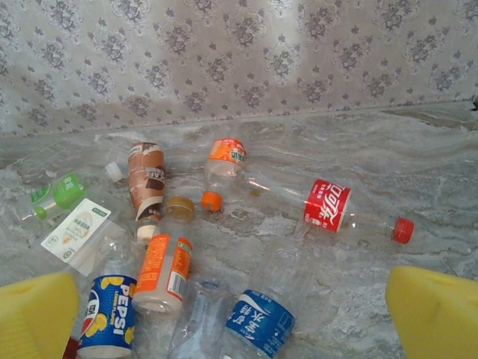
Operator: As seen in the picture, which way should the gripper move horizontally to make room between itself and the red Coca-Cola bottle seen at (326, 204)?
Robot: Left.
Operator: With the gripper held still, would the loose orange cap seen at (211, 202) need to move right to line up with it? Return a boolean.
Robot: True
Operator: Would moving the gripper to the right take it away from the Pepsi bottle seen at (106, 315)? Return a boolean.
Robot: True
